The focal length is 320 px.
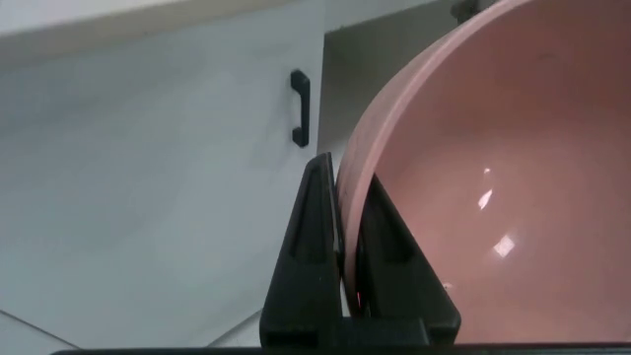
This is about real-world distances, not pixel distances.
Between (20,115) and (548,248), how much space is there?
0.320m

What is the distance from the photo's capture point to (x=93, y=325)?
1.343 feet

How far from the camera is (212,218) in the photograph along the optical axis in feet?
1.366

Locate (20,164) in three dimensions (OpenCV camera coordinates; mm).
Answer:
(-215, -13, 234)

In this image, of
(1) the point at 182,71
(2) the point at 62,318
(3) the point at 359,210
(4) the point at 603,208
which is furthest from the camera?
(2) the point at 62,318

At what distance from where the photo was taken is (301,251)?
0.077 meters

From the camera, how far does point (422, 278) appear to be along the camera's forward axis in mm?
70

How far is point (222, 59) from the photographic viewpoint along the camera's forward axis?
279 mm

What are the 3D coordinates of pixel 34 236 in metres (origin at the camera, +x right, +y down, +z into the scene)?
(-0.244, 0.047, 0.278)

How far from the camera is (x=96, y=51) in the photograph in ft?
0.705

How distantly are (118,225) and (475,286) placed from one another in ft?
1.080

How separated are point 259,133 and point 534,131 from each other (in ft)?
0.927

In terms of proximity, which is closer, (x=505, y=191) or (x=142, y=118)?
(x=505, y=191)

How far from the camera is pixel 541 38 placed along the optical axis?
10.8cm

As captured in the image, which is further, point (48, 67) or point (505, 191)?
point (48, 67)

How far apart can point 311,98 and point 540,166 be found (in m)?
0.280

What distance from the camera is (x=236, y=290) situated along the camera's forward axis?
0.603m

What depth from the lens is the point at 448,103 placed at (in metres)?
0.126

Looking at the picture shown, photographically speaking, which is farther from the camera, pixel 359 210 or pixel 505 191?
pixel 505 191

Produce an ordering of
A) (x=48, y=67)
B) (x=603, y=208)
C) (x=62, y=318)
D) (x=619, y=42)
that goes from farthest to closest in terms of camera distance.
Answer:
1. (x=62, y=318)
2. (x=48, y=67)
3. (x=603, y=208)
4. (x=619, y=42)

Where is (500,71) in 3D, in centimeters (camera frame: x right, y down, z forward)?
(6.9, -4.1, 11.9)

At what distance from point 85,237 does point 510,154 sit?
360 mm

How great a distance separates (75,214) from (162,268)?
158 mm
